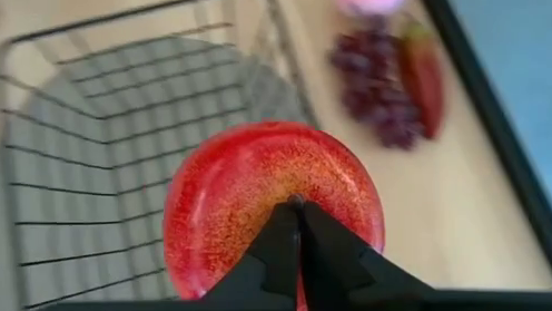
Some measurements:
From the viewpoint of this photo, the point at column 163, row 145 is 0.382 m away.
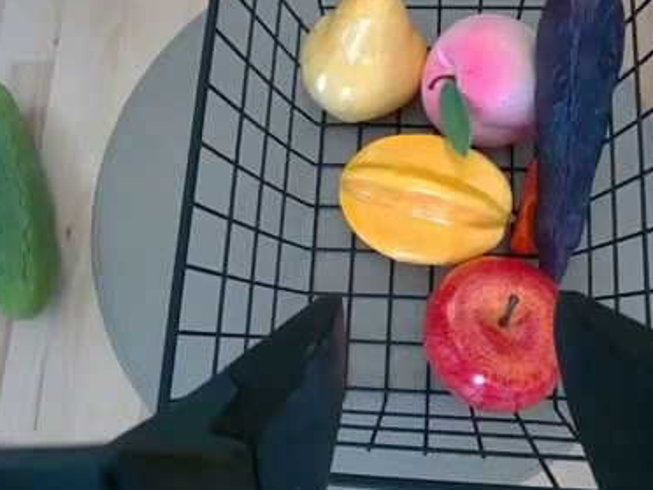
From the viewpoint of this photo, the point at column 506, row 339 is 0.274 m away.
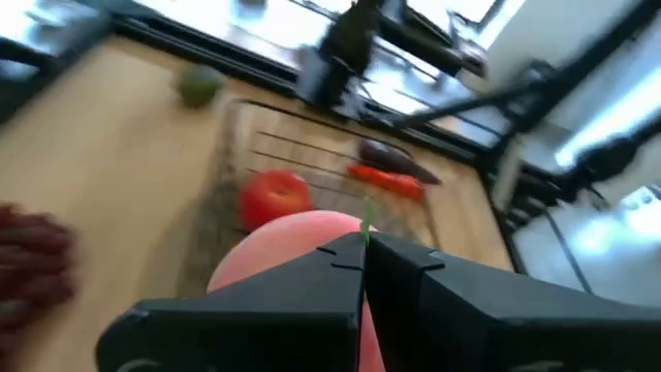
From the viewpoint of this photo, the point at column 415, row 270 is 0.068 m away.
